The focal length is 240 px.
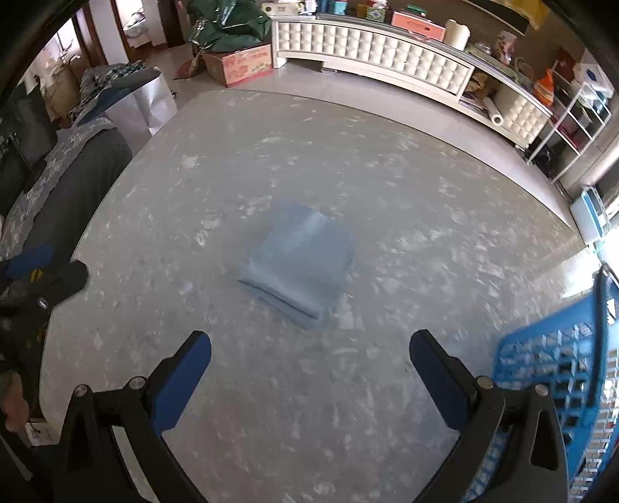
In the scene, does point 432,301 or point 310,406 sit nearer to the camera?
point 310,406

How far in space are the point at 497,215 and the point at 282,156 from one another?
9.65 inches

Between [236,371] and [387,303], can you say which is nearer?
[236,371]

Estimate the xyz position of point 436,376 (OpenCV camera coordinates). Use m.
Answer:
(0.049, 0.044, 0.076)

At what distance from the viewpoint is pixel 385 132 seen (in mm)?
237

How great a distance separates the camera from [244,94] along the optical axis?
265 mm

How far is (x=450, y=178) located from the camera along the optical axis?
0.711ft

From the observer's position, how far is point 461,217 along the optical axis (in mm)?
198

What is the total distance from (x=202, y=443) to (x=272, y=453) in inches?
2.05

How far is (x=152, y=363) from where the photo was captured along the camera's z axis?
0.14m

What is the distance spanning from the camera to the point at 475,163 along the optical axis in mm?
233

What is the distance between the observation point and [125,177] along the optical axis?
0.21m

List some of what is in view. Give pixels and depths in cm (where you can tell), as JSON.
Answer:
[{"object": "cardboard box", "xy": [240, 65]}, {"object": "blue plastic basket", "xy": [557, 371]}, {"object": "grey marbled table", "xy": [387, 201], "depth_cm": 19.8}, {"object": "long white cabinet", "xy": [387, 50]}, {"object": "folded light-blue cloth", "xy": [298, 259], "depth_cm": 16.7}]

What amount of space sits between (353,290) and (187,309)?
12.4 cm

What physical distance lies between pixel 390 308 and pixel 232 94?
34.4 centimetres

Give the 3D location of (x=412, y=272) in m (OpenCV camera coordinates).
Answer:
(0.080, 0.007, 0.174)

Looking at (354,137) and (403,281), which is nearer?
(403,281)

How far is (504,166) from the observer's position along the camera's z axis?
2.861ft
